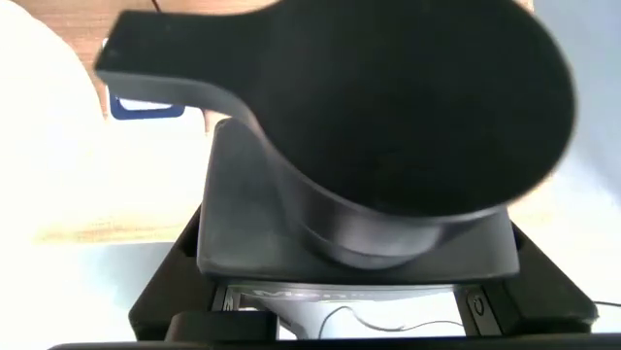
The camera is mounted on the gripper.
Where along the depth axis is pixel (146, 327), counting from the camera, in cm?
Approx. 7.0 cm

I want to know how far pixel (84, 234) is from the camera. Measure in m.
Approx. 0.406 m

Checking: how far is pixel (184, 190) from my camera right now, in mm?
Approx. 406 mm

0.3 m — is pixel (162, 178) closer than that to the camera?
No

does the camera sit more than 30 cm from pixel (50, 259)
Yes

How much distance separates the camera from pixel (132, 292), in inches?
Approx. 16.3 in

